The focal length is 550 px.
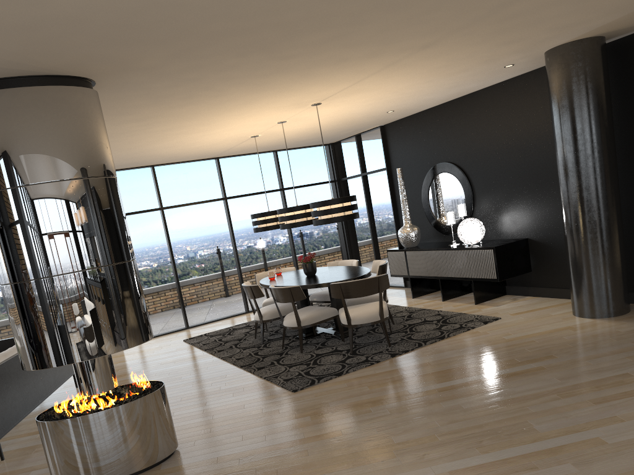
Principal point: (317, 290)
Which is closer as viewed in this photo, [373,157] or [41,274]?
[41,274]

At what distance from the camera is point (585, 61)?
5200mm

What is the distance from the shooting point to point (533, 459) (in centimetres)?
313

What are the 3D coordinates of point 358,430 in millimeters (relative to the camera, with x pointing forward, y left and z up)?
(3951, -298, -1015)

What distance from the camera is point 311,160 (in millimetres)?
10149

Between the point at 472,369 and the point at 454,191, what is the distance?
3.80m

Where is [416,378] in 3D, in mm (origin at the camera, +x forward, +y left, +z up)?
(4800, -873, -782)

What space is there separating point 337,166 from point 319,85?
5.14 meters

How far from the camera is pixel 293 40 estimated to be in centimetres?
365

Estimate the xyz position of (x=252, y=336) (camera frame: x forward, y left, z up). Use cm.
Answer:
(761, 90, -65)

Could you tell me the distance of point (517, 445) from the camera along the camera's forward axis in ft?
10.9

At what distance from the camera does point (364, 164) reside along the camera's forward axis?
9.61 m

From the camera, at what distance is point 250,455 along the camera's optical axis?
3.85 metres

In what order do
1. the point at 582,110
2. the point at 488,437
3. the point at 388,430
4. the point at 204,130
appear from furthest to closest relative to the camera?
1. the point at 204,130
2. the point at 582,110
3. the point at 388,430
4. the point at 488,437

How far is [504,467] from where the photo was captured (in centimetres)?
310

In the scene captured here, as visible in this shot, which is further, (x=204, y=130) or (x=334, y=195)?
(x=334, y=195)

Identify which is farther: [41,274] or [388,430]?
[388,430]

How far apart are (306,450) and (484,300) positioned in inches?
169

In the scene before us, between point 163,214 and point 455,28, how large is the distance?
19.8ft

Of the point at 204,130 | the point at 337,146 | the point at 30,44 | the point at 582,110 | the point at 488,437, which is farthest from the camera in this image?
the point at 337,146

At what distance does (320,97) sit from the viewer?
18.8 ft

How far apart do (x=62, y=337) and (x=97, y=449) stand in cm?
81

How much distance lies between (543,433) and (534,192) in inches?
162
